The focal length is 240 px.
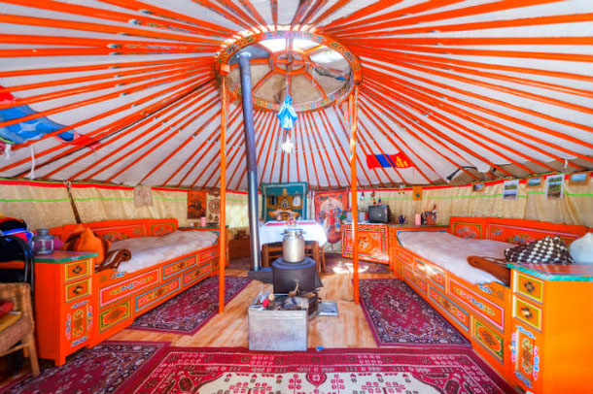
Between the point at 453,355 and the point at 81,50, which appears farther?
the point at 453,355

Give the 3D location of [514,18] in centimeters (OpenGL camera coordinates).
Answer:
(153, 125, -168)

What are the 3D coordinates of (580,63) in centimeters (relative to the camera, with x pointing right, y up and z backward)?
(220, 103, -186)

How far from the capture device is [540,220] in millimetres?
3594

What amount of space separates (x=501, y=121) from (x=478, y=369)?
9.00ft

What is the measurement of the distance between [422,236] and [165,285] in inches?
175

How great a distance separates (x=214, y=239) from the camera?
504 centimetres

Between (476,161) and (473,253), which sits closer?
(473,253)

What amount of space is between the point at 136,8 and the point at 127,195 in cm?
398

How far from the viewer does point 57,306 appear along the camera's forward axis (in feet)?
6.97

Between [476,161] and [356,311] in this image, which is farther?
[476,161]

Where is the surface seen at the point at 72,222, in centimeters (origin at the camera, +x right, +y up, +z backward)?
(-357, -41, -383)

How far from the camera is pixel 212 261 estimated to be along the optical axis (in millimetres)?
4906

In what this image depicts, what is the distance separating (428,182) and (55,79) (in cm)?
643

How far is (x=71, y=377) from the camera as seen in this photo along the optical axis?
2000mm

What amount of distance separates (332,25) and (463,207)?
455 centimetres

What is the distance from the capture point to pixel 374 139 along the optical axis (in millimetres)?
4762

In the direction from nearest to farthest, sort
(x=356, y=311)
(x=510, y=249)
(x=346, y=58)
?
(x=510, y=249) → (x=346, y=58) → (x=356, y=311)

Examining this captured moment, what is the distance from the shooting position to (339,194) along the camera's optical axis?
7051 millimetres

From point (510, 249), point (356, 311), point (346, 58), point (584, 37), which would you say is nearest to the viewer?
point (584, 37)

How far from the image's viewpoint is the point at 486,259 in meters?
2.40

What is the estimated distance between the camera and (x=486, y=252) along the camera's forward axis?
10.4ft

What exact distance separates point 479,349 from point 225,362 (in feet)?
8.06
